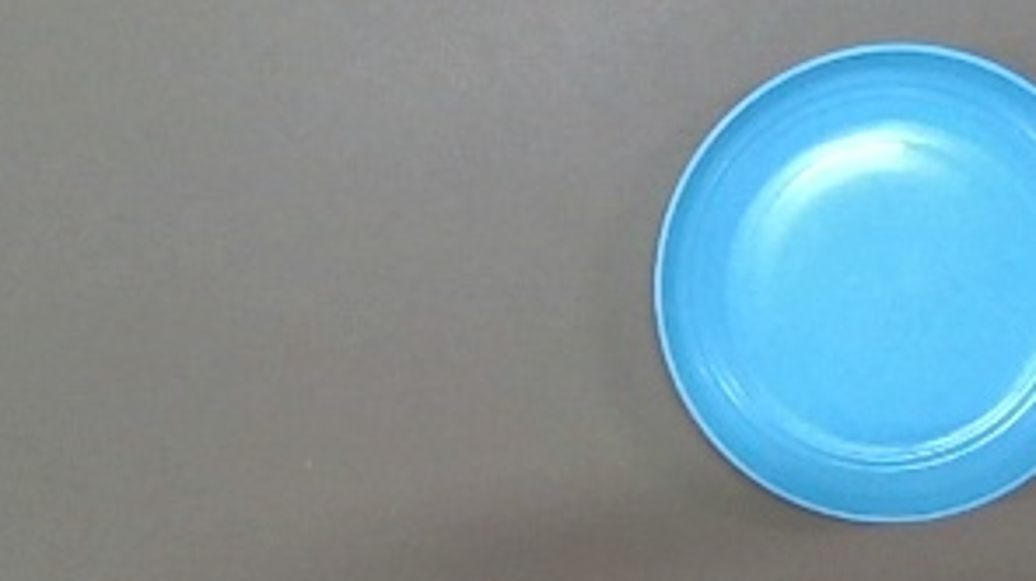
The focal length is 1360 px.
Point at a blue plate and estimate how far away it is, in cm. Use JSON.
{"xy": [897, 288], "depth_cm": 57.5}
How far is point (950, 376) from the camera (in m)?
0.581
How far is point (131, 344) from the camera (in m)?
0.585
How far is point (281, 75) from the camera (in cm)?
56.8
